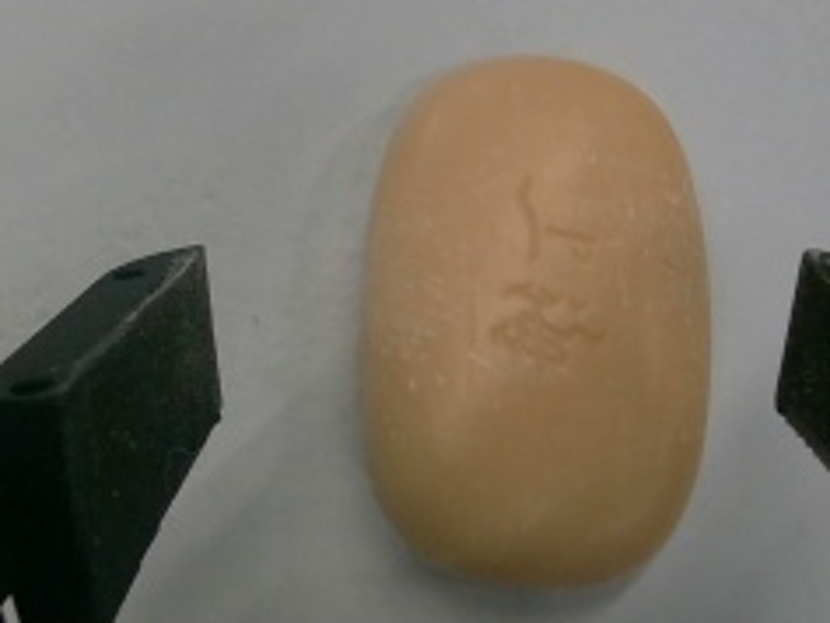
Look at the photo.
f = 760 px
width across the oval tan soap bar @ (537, 295) (cm): 5.6
longest extent of the oval tan soap bar @ (537, 295) (cm): 9.1
the oval tan soap bar @ (537, 295) observed depth (cm): 11.9
